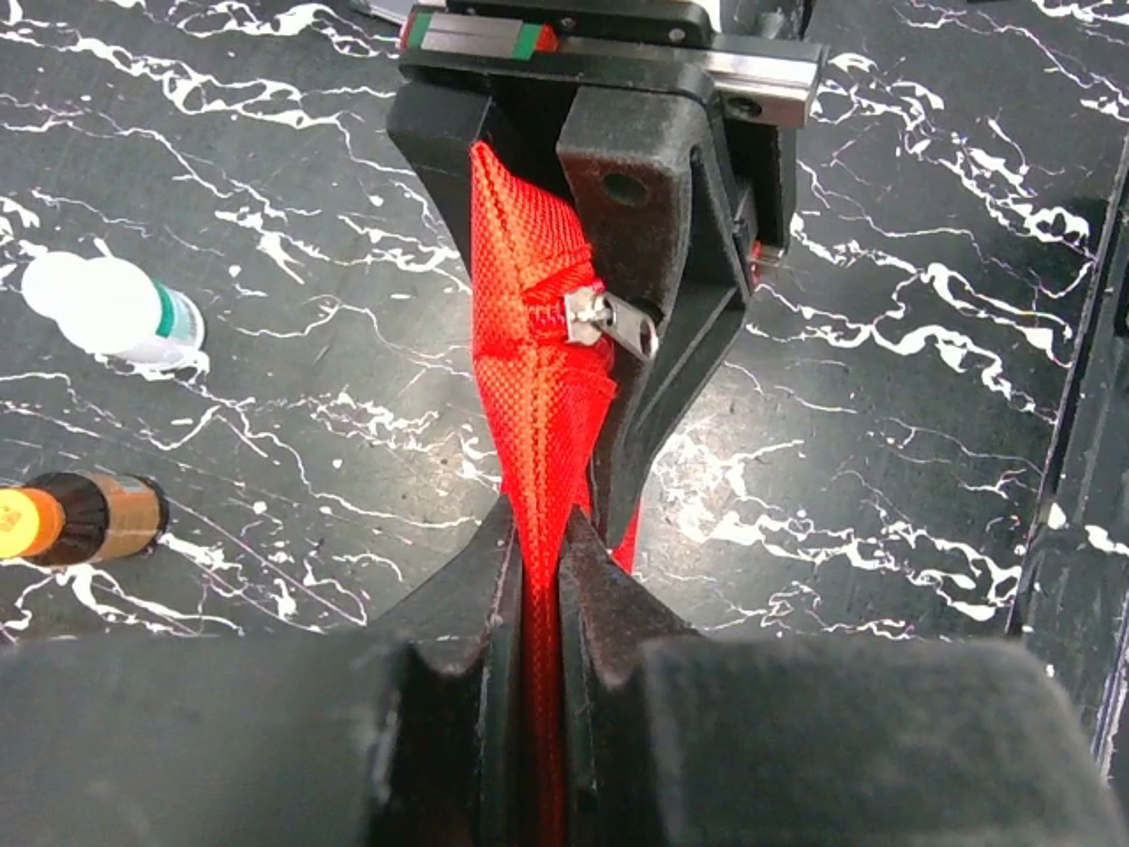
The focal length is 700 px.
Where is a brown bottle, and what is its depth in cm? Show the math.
Location: (64, 519)
Edge pixels: (83, 473), (83, 562)
Size in pixels = 562 - 473 = 89 px
Real size: about 4.1 cm
Depth = focal length * real size / size in pixels = 700 * 4.1 / 89 = 32.2 cm
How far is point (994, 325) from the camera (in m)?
0.435
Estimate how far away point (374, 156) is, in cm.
40.7
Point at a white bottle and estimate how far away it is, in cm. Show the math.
Location: (115, 313)
Edge pixels: (102, 353), (125, 262)
Size in pixels = sqrt((125 - 102)^2 + (353 - 262)^2) = 94 px
Real size: about 4.4 cm
Depth = focal length * real size / size in pixels = 700 * 4.4 / 94 = 32.8 cm
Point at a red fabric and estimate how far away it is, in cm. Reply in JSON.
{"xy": [547, 389], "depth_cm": 10.6}
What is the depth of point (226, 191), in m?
0.398
